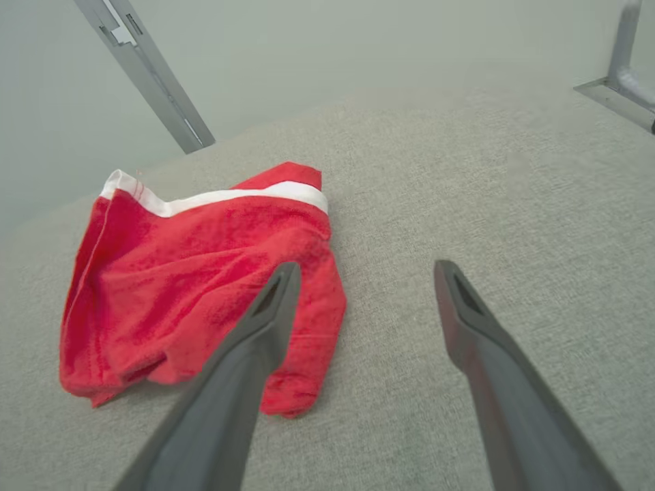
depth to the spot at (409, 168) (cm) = 27.0
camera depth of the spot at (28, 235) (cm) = 39.7
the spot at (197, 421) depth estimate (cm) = 6.3
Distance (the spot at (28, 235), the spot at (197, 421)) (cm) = 46.4
